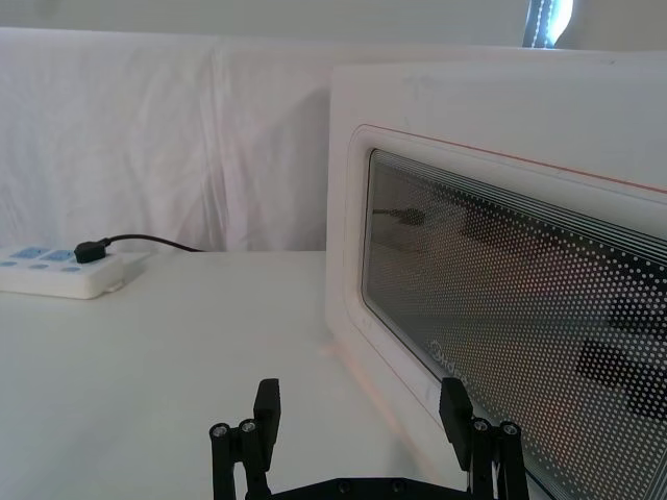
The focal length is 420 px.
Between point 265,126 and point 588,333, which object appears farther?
point 265,126

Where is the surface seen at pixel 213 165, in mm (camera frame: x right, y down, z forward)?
(-194, -133, 644)

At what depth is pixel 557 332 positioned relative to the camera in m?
0.170

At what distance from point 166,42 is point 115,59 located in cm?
7.8

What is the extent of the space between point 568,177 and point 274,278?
1.406 feet

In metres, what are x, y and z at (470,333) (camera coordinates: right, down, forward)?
(0.071, 0.045, 0.220)

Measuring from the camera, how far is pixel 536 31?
79.9cm

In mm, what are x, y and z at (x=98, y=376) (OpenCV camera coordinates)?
(-208, 111, 358)

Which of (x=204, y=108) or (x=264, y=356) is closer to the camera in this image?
(x=264, y=356)

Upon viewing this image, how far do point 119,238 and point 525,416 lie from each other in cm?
65.2

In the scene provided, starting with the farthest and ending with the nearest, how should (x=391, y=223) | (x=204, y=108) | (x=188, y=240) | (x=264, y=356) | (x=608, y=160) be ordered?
1. (x=188, y=240)
2. (x=204, y=108)
3. (x=264, y=356)
4. (x=391, y=223)
5. (x=608, y=160)

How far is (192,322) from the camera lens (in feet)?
1.451

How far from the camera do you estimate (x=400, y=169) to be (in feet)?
0.862

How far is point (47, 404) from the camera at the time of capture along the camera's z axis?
1.069 feet

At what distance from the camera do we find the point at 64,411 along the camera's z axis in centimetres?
31.9

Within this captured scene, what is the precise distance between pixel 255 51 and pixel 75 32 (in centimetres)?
25.2

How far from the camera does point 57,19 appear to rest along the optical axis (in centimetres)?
67.6

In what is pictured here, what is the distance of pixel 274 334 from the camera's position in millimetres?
421

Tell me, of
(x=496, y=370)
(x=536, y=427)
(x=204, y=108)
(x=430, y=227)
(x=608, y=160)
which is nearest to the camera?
(x=608, y=160)

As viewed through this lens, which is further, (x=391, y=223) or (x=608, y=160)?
(x=391, y=223)

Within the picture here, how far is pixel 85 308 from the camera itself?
1.526ft

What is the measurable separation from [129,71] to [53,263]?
0.292 meters

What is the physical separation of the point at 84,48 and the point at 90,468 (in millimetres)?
563
